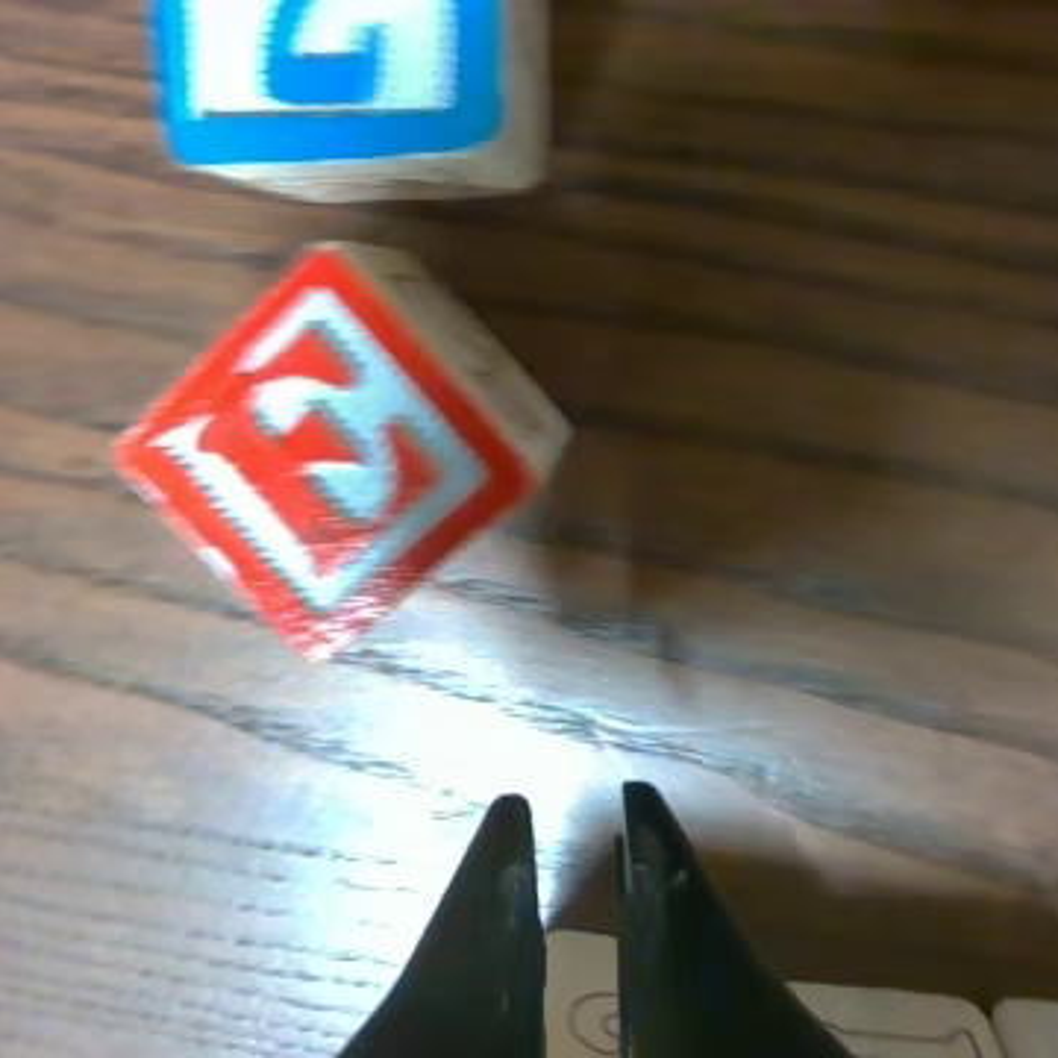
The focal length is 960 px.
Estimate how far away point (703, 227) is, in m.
0.109
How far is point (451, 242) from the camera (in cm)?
11.2
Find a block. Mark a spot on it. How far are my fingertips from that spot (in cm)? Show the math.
Where the fingertips would meet: at (550, 875), depth ≈ 9.5 cm
Block: at (357, 430), depth ≈ 8.8 cm
Ahead = object depth - fingertip depth = 8.8 - 9.5 = -0.7 cm
Right of the fingertips ≈ -1.8 cm
Down from the fingertips ≈ -4.3 cm
Distance = sqrt(ahead^2 + right^2 + down^2) = sqrt((-0.7)^2 + (-1.8)^2 + (-4.3)^2) = 4.7 cm
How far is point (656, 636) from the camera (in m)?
0.120
